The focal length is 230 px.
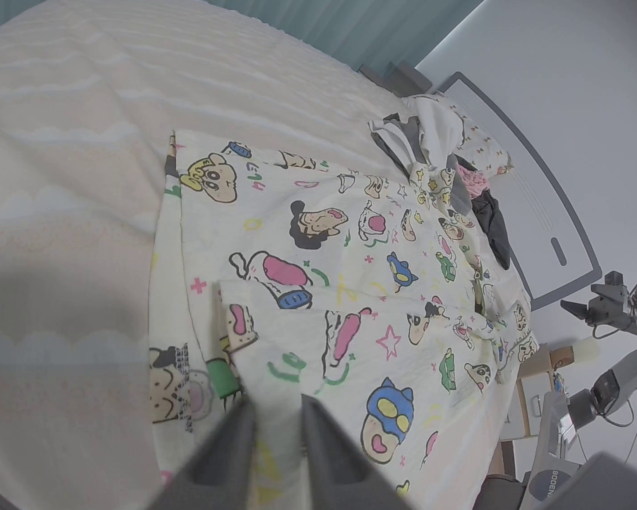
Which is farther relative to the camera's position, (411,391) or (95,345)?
(411,391)

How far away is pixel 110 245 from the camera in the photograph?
0.292 ft

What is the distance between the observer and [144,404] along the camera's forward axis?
6.9 centimetres

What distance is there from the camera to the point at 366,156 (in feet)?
1.205

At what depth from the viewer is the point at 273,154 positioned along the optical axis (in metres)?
0.201

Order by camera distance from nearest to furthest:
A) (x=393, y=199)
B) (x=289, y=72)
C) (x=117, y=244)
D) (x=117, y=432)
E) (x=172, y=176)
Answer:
(x=117, y=432) < (x=117, y=244) < (x=172, y=176) < (x=393, y=199) < (x=289, y=72)

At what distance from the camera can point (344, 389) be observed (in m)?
0.114

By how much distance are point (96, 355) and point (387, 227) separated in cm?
26.5

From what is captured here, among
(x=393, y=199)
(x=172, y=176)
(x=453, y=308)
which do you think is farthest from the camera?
(x=393, y=199)

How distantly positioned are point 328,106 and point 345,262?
366 millimetres

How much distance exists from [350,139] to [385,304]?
29.9 cm

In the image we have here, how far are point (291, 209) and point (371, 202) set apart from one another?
12.6cm

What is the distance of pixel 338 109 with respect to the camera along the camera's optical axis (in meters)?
0.433

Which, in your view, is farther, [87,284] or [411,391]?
[411,391]

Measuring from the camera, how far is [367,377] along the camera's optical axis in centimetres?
13.1

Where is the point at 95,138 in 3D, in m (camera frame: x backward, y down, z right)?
(-0.109, -0.088, -0.151)

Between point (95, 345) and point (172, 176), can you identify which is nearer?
point (95, 345)

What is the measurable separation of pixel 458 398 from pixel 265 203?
25.4 cm

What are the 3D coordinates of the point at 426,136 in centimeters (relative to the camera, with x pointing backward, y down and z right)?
(-43.7, -23.8, 22.2)

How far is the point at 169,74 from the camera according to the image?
0.633 feet

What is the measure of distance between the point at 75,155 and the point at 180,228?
97 mm

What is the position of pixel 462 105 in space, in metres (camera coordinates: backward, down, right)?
(-1.263, -0.949, 0.946)

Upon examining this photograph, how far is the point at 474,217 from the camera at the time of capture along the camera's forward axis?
29.69 inches
